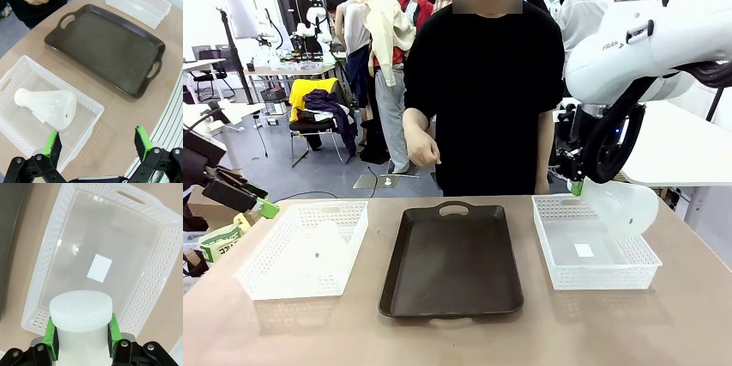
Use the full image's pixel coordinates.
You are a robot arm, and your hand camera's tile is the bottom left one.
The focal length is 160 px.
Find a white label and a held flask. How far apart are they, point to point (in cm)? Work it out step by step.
White label: at (99, 267), depth ~ 31.4 cm
Held flask: at (80, 307), depth ~ 12.5 cm
Gap across the image ~ 6.9 cm
Depth gap = 31.4 - 12.5 = 18.9 cm
Straight-line distance = sqrt(gap across the image**2 + depth gap**2) = sqrt(6.9**2 + 18.9**2) = 20.1 cm
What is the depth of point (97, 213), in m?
0.278
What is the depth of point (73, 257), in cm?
30.8
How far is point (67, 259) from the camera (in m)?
0.309
